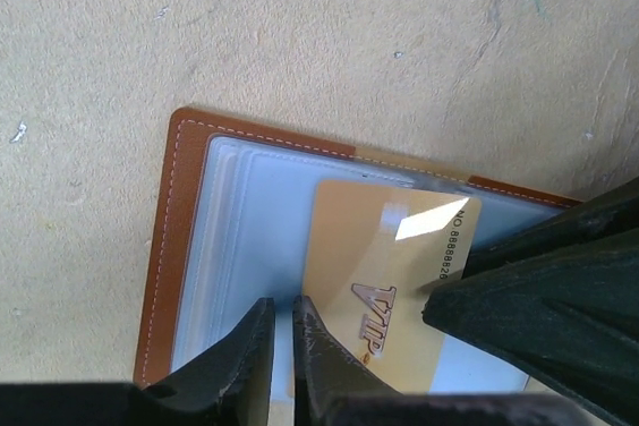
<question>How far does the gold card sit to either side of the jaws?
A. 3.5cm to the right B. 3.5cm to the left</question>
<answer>A</answer>
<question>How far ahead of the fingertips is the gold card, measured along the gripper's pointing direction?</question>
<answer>1.5cm</answer>
